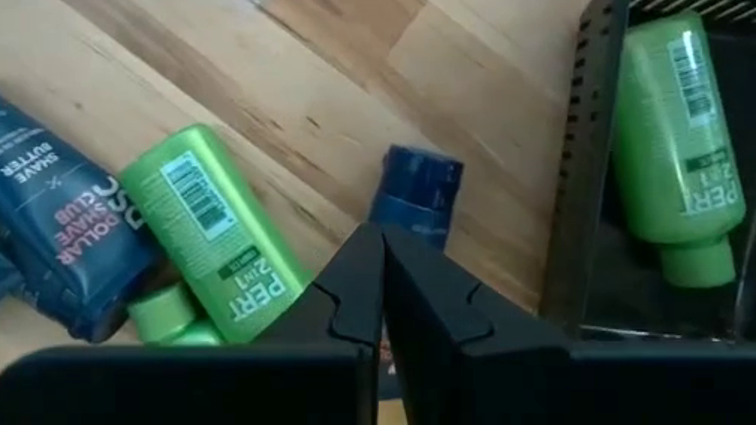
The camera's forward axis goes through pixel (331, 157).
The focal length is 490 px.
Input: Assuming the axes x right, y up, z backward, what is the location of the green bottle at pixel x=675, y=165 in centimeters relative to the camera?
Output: (11.8, -0.3, -17.0)
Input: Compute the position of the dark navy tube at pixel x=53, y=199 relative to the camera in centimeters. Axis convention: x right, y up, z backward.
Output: (-10.3, -1.6, -17.3)
